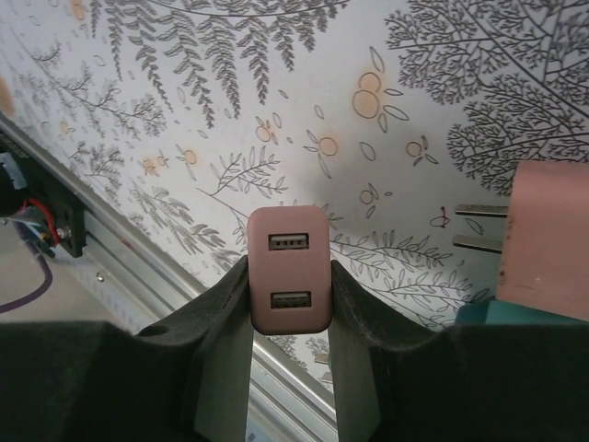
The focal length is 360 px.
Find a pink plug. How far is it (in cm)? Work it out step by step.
Location: (291, 269)
Edges: (287, 206), (291, 334)
Span in the image = √((291 − 287)² + (334 − 206)²) = 128 px
Physical span ≈ 4.3 cm
Depth = focal length × physical span / span in the image = 360 × 4.3 / 128 = 12.1 cm
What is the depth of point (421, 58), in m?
0.12
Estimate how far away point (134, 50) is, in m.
0.19
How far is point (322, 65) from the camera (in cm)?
13.9
